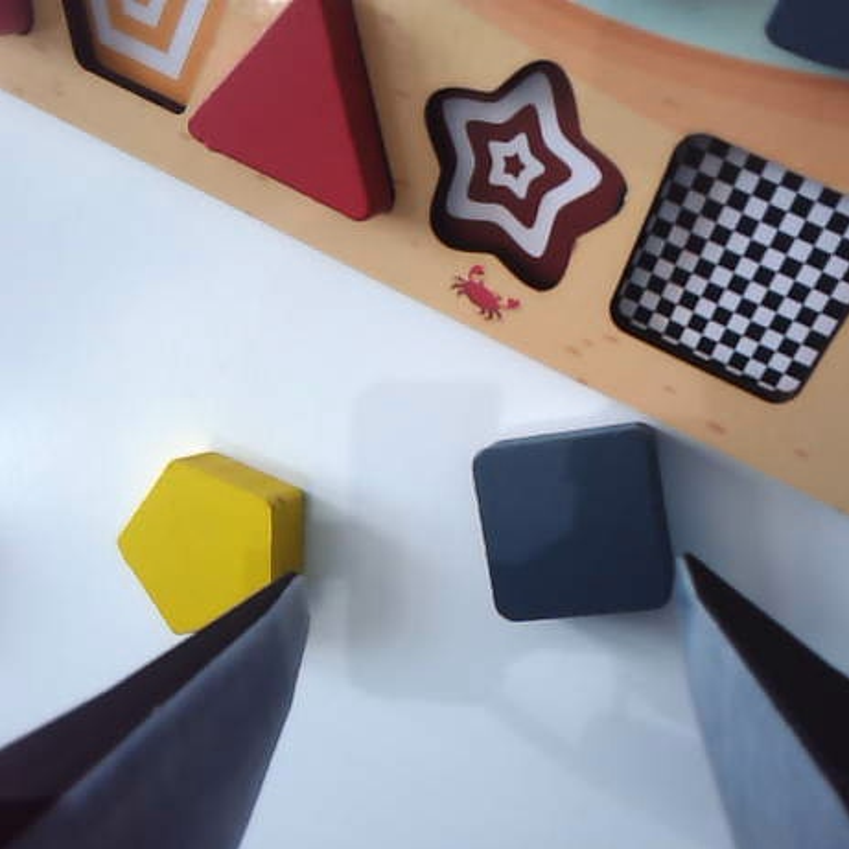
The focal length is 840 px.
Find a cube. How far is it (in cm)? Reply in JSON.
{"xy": [577, 522], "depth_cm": 14.5}
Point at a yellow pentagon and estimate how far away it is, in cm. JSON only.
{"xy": [212, 540], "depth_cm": 16.3}
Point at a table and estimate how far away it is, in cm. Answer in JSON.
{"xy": [162, 314], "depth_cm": 16.8}
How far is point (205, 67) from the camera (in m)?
0.146
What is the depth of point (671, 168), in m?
0.126
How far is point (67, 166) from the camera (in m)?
0.166
